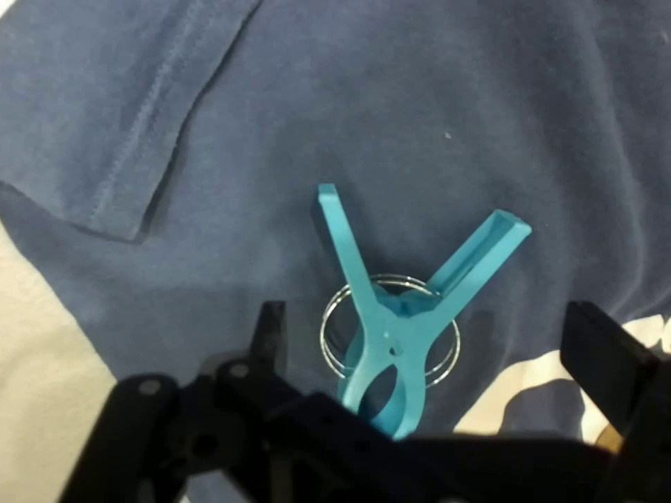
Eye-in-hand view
Of the surface at (x=275, y=467) and the surface at (x=139, y=242), is the latter farther from the camera? yep
i need the depth for the surface at (x=406, y=61)
Use centimeters. Number only. 18.8
How far are the surface at (x=139, y=242) and the surface at (x=406, y=61) from each other, in centimeters? Number only. 12.4
Please report the distance between the lens and the surface at (x=384, y=87). Use centimeters. Number only. 19.0
Distance of the surface at (x=206, y=244) from the lens, in centimeters? Number only. 20.5
